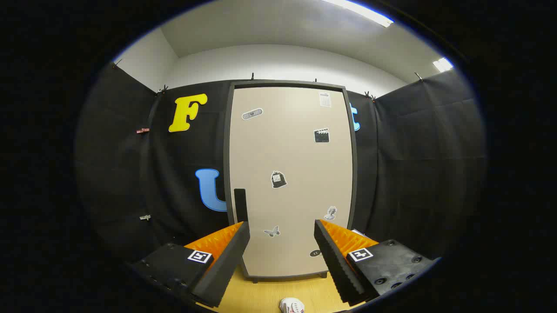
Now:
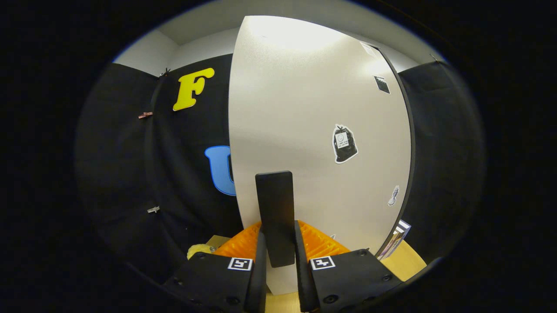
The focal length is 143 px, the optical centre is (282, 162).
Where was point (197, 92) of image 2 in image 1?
[191, 117]
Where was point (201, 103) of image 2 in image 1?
[193, 127]
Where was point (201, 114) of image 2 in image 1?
[193, 138]
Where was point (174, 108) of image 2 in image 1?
[169, 130]
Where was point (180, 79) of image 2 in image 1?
[176, 100]
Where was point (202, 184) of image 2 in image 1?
[191, 199]
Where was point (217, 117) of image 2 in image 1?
[207, 143]
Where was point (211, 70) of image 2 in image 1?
[205, 97]
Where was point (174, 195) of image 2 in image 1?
[165, 206]
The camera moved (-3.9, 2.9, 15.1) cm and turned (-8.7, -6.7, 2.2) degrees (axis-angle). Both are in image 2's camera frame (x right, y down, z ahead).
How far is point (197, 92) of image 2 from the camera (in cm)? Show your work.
Match in image 1: (191, 117)
Lens distortion: too large to triangulate
Depth ≈ 61.7 cm
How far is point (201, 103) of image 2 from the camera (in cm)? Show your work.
Match in image 1: (193, 127)
Lens distortion: too large to triangulate
Depth ≈ 63.1 cm
